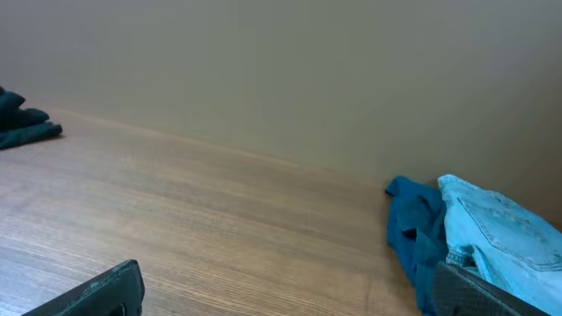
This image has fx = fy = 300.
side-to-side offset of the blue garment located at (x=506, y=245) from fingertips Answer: For the blue garment located at (x=506, y=245): 0.283 metres to the right.
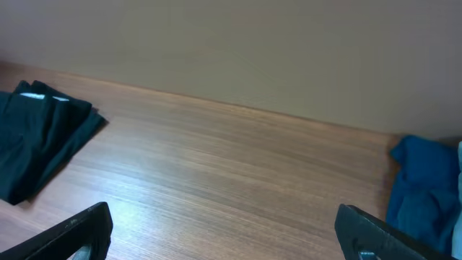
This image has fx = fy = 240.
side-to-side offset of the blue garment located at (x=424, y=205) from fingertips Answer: For the blue garment located at (x=424, y=205): 0.305 metres to the right.
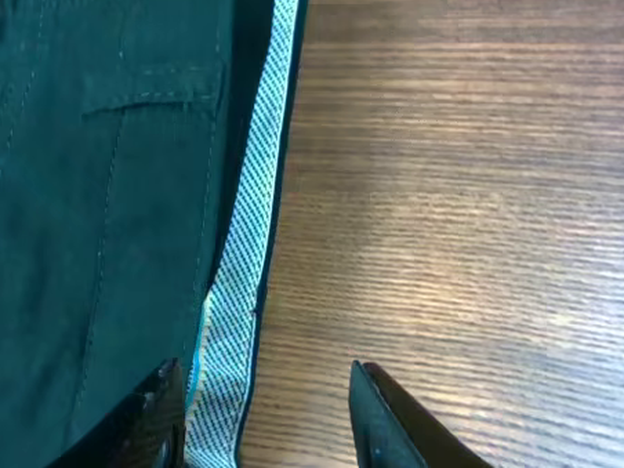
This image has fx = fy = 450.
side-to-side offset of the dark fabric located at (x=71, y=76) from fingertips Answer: For the dark fabric located at (x=71, y=76): 0.089 metres to the left.
